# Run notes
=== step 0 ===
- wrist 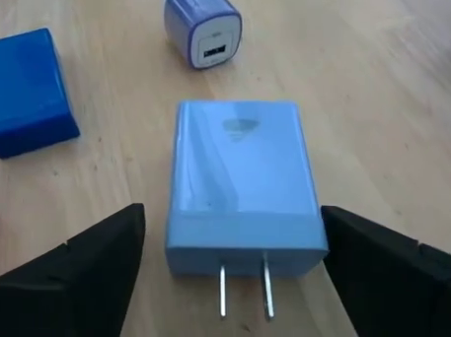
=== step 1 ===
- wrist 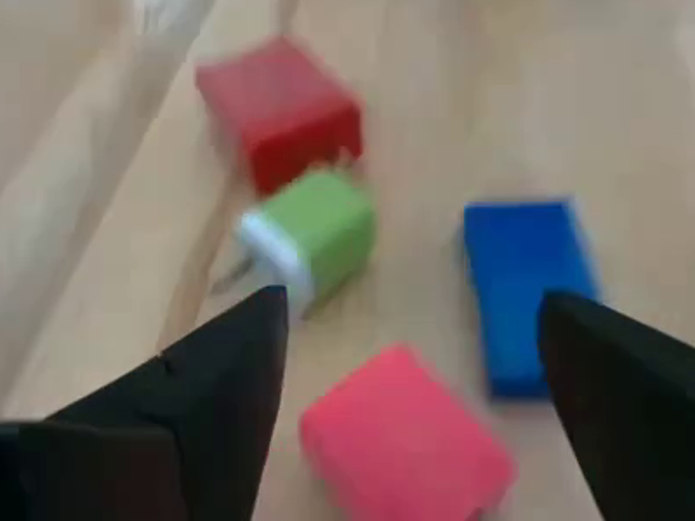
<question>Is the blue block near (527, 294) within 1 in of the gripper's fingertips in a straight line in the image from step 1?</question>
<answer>no</answer>
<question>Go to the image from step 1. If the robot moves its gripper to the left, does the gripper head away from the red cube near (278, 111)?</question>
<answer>no</answer>
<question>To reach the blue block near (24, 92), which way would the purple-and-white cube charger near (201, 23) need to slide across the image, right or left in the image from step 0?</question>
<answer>left</answer>
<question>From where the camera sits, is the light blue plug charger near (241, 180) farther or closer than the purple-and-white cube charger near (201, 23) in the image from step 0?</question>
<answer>closer</answer>
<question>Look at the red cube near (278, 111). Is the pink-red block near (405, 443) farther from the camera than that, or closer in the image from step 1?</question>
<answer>closer</answer>
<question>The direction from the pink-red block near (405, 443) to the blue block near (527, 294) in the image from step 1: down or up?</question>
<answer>up</answer>
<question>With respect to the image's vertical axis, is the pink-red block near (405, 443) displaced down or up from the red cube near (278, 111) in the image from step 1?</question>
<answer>down</answer>
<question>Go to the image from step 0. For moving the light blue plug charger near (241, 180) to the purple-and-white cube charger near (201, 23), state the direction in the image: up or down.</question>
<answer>up</answer>
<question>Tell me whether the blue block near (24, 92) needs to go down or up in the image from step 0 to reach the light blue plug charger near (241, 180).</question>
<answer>down</answer>
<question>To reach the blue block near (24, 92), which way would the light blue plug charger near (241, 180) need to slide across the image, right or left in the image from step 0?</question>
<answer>left</answer>
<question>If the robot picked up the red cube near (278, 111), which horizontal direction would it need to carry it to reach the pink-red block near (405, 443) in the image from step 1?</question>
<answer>right</answer>
